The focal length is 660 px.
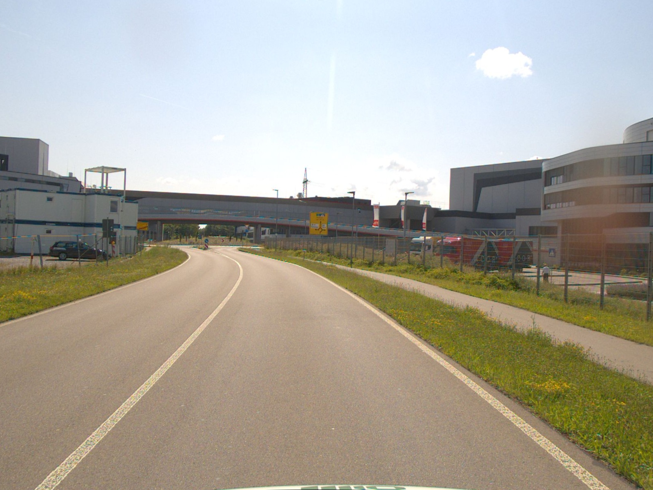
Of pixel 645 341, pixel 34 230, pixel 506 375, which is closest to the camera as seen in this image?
pixel 506 375

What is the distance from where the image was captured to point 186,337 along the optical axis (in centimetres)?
1052

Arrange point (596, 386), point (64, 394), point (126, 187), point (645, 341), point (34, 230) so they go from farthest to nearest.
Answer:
point (126, 187)
point (34, 230)
point (645, 341)
point (596, 386)
point (64, 394)

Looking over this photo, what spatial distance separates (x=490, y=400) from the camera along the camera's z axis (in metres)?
6.47

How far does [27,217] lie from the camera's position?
58259 mm

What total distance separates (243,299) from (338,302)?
2562 mm

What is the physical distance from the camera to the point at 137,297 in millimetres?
17911

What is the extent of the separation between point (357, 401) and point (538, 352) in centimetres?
451

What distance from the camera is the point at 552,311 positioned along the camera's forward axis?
17.0m

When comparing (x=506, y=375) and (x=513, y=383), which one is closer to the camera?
(x=513, y=383)

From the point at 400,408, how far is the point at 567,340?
675cm

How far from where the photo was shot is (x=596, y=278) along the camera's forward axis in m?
18.9

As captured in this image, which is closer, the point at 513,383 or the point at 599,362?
the point at 513,383

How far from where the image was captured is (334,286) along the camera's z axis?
2316 centimetres

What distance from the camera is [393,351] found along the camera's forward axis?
9.36 meters

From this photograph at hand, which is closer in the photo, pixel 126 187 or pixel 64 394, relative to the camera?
pixel 64 394

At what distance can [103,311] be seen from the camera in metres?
14.2

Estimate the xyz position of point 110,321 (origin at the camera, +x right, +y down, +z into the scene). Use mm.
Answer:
(-4142, 1393, 12582)

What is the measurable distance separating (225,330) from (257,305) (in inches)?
169

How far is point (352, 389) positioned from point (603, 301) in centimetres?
1365

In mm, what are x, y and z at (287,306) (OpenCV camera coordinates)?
(-934, 1400, 15758)

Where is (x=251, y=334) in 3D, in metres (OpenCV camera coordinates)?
(-1.25, 1.41, 10.89)

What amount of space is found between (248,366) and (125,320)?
5.31 metres
